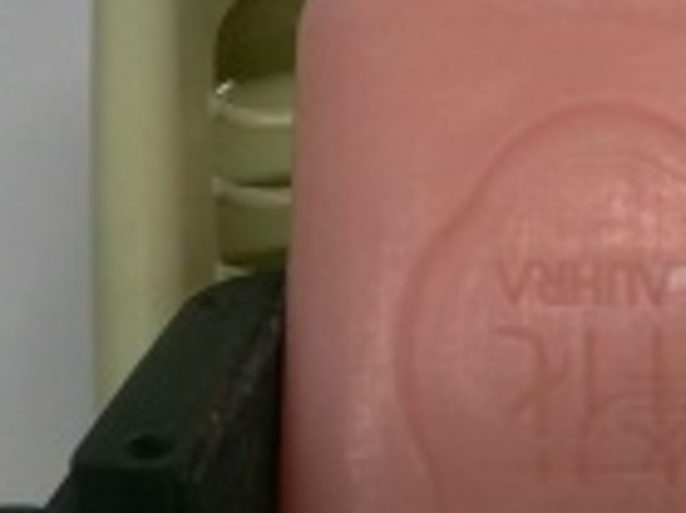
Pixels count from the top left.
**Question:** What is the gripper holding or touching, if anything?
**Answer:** a pink bar of soap

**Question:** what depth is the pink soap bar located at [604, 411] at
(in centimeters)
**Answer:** 7.7

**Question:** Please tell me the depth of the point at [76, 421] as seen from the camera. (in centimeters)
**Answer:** 13.6

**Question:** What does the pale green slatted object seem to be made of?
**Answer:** plastic

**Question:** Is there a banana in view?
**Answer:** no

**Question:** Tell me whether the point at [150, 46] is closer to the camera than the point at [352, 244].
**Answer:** No.

